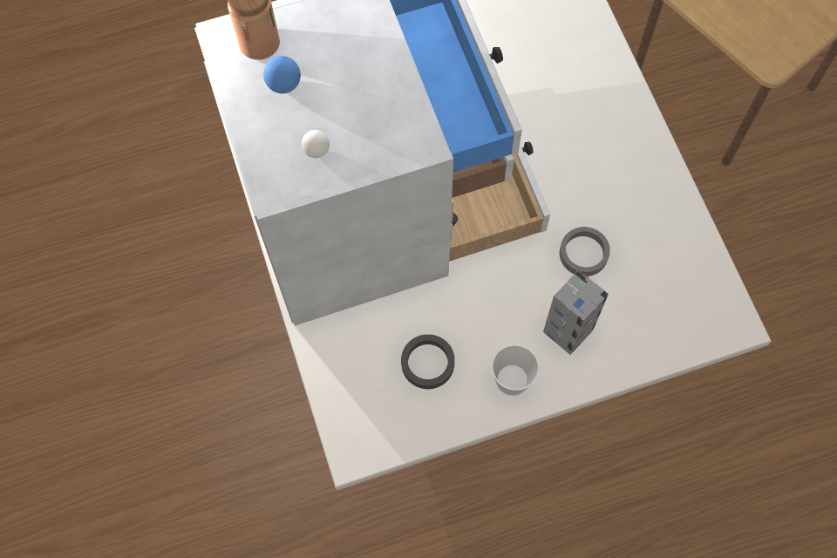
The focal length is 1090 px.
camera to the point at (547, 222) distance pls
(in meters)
2.11
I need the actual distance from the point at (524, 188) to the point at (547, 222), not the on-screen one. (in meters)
0.08
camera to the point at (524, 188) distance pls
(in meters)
2.13
